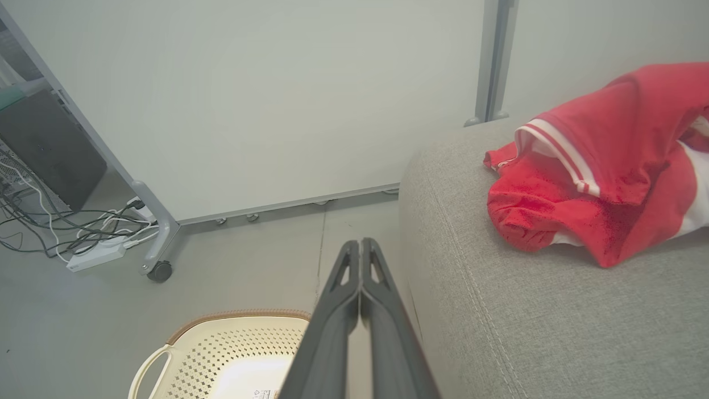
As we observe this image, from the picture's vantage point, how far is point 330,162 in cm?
79.3

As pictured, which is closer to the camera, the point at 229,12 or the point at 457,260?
the point at 457,260

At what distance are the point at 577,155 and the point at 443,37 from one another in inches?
20.11

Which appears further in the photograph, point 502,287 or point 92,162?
point 92,162

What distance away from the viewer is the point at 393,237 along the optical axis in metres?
0.776

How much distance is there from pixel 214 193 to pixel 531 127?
32.38 inches

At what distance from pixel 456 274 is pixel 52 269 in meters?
1.369

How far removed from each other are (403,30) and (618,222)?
564 millimetres

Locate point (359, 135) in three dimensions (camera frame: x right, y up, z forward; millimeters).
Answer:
(12, 167, 751)

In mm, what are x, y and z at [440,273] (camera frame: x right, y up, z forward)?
(93, -80, 297)

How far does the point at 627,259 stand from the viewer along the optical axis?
207 mm

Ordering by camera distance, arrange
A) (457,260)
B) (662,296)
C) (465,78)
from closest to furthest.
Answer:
(662,296)
(457,260)
(465,78)

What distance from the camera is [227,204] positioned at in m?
0.864

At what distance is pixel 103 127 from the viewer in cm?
69.5

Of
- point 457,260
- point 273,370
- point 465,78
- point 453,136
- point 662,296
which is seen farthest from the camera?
point 465,78

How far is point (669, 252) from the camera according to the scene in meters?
0.202

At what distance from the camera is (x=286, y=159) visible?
30.74 inches

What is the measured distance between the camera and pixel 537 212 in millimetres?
212

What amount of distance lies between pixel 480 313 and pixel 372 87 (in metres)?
0.578

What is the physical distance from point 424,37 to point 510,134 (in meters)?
0.347

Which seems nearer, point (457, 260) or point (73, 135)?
point (457, 260)

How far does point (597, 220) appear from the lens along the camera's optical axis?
20.1 centimetres

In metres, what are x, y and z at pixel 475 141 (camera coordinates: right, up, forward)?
(0.175, 0.084, 0.411)
